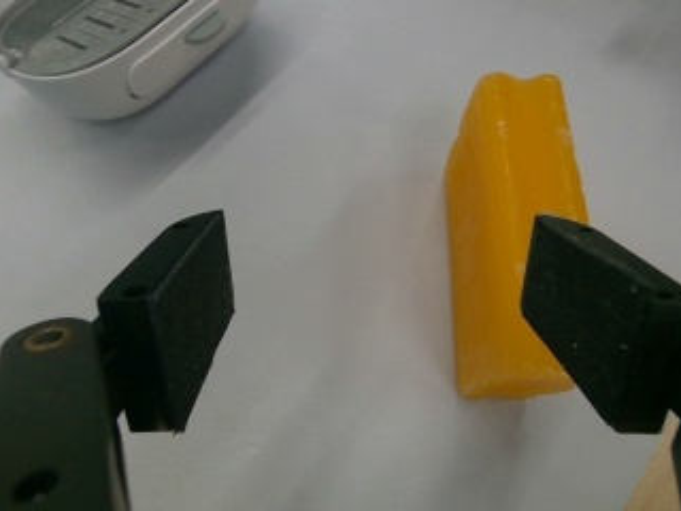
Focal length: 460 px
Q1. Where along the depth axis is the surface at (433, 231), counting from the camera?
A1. I'd say 215 mm.

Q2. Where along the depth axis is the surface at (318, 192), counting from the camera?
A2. I'd say 220 mm.

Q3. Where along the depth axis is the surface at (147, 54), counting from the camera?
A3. I'd say 184 mm.

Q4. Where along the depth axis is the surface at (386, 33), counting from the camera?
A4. I'd say 258 mm.

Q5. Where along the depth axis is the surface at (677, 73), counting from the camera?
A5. I'd say 255 mm.

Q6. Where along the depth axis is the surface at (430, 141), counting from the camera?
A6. I'd say 232 mm.

